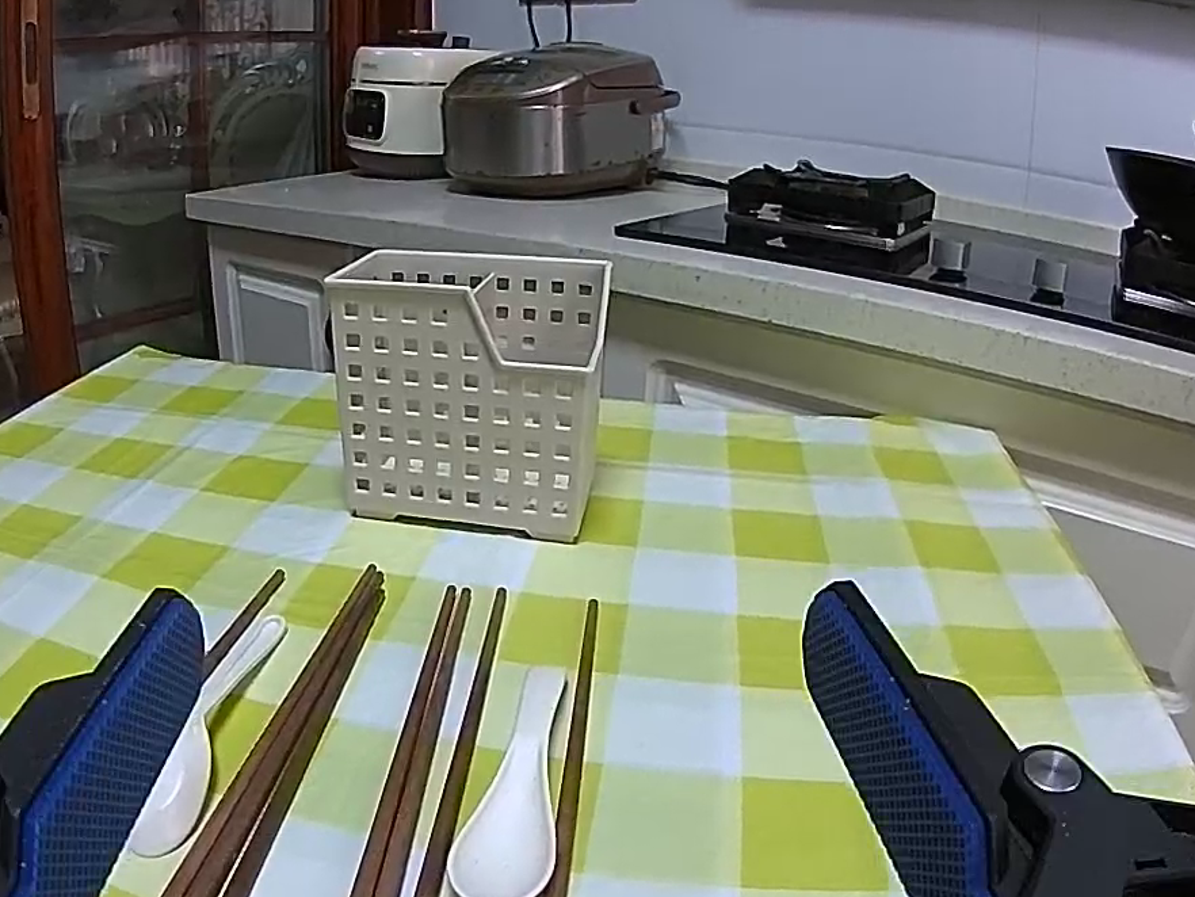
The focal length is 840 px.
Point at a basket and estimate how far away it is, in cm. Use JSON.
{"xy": [465, 359], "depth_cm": 44.9}
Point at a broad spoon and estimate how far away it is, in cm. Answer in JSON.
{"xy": [171, 812], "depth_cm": 26.5}
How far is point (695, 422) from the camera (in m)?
0.644
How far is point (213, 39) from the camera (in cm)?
141.8
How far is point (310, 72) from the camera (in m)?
1.632
